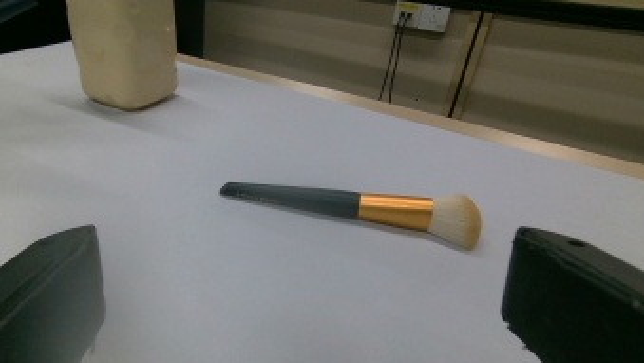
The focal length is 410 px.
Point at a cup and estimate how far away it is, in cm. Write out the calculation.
Pixel: (118, 14)
Edge pixels: (75, 47), (175, 47)
Apparent span = 175 − 75 = 100 px
Real span ≈ 9.6 cm
Depth = focal length × real span ÷ apparent span = 410 × 9.6 ÷ 100 = 39.4 cm
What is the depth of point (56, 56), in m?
0.573
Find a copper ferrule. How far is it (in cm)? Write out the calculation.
Pixel: (392, 210)
Edge pixels: (360, 208), (432, 214)
Apparent span = √((432 − 360)² + (214 − 208)²) = 72 px
Real span ≈ 4.5 cm
Depth = focal length × real span ÷ apparent span = 410 × 4.5 ÷ 72 = 25.6 cm
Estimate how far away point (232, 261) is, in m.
0.240
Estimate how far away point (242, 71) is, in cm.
62.7
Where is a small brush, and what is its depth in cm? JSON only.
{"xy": [445, 217], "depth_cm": 25.9}
